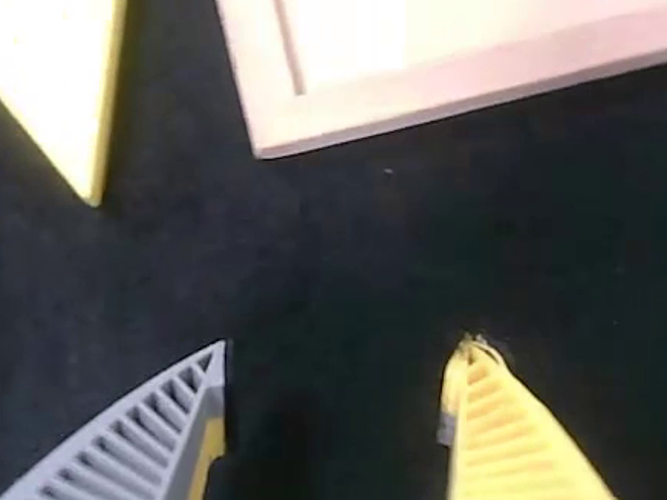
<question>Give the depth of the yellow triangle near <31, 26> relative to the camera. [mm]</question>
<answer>135 millimetres.</answer>
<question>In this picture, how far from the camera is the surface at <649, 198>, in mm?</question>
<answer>146 millimetres.</answer>
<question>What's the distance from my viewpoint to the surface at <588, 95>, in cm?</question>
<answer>14.8 centimetres.</answer>
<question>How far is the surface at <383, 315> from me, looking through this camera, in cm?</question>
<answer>13.9 centimetres.</answer>
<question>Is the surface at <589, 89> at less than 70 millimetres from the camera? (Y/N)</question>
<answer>N.</answer>
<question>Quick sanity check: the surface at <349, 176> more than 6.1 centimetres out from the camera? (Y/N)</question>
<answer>Y.</answer>
